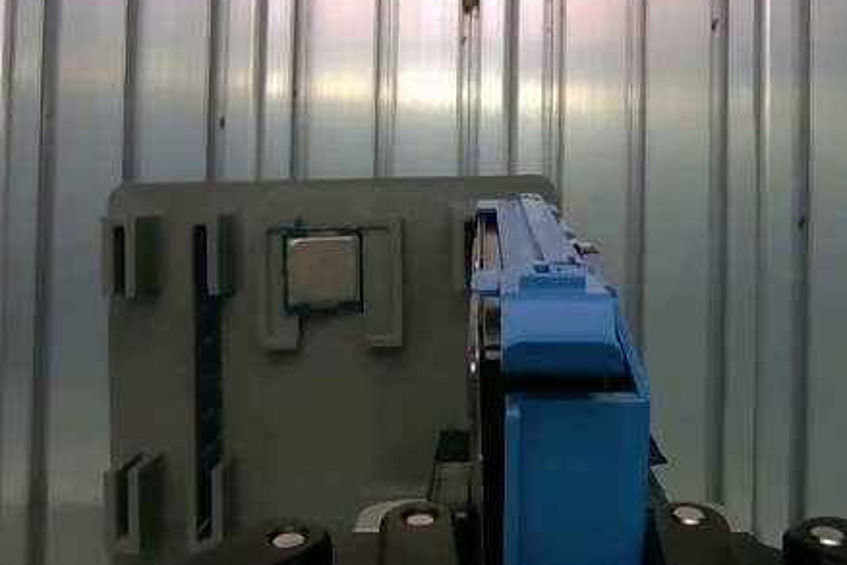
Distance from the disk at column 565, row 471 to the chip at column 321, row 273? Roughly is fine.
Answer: ~10 in
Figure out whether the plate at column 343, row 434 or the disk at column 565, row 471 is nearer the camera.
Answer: the disk
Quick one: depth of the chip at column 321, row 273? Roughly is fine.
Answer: ~14 in
